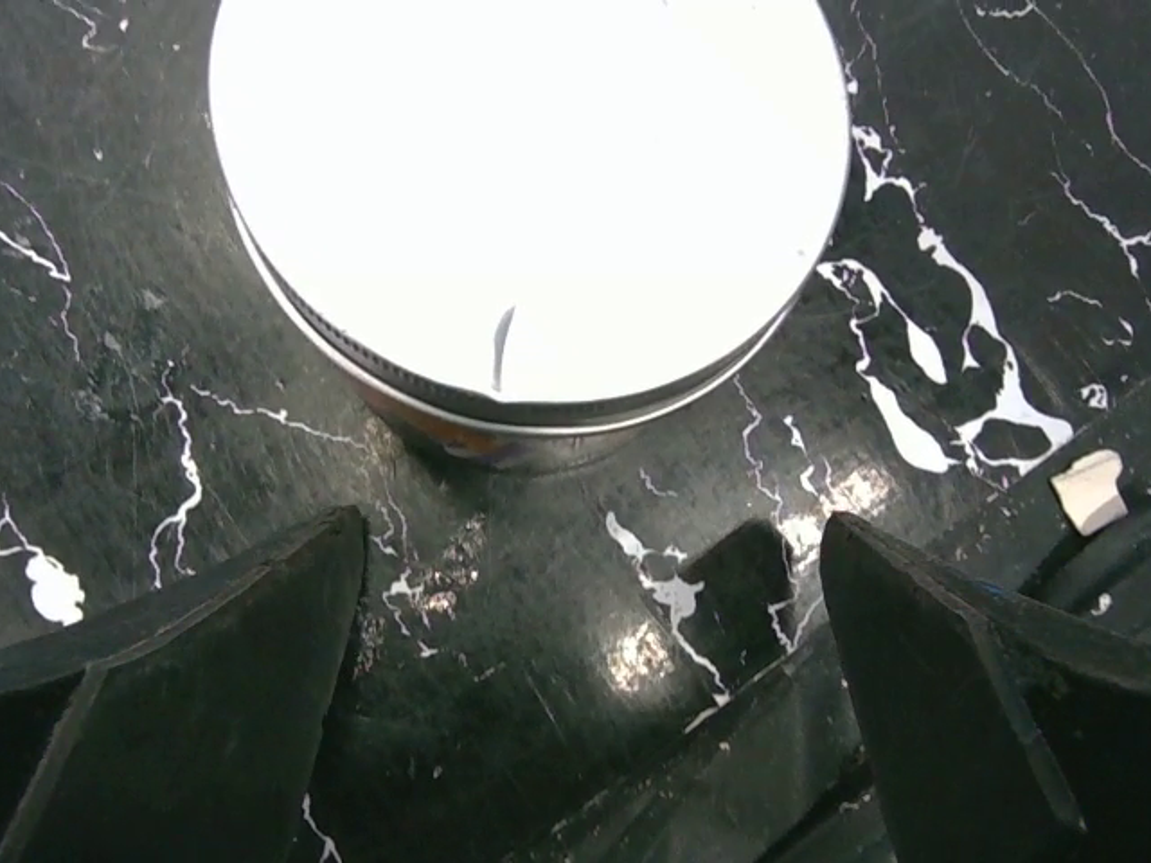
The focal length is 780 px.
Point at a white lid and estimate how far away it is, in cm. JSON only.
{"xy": [529, 198], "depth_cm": 9.5}
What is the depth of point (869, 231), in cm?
17.7
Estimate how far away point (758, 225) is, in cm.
9.9
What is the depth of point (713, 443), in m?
0.165
